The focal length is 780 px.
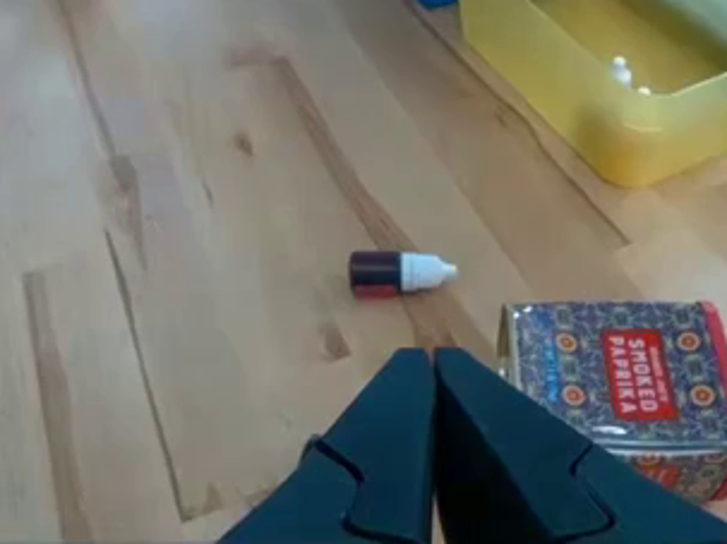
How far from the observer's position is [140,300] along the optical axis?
14.57 inches

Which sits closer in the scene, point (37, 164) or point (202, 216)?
point (202, 216)

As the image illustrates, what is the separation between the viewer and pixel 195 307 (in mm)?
366

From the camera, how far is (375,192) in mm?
406

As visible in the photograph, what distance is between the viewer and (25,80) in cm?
48.6

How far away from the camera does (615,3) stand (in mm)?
494

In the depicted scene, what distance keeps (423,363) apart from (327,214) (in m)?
0.301

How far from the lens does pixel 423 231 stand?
0.387 meters

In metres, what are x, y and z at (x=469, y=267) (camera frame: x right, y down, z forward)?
(0.050, -0.002, 0.371)

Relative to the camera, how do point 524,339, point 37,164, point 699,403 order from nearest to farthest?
point 699,403
point 524,339
point 37,164

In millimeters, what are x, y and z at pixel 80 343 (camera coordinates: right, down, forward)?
(-129, 33, 357)

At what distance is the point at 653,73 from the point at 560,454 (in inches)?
16.77

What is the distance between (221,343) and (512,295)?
13.4 cm

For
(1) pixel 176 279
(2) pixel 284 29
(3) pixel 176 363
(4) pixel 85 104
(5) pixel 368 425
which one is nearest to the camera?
(5) pixel 368 425

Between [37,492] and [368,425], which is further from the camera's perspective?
[37,492]

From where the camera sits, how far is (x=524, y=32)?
41.0 cm

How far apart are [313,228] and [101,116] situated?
161mm

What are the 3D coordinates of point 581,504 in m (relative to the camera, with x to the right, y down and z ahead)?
(0.018, 0.019, 0.065)

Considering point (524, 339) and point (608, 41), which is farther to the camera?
point (608, 41)

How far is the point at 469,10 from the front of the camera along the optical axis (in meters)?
0.460

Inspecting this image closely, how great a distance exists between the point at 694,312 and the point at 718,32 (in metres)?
0.233

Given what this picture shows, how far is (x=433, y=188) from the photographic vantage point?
0.406 m

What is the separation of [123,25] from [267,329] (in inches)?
10.89
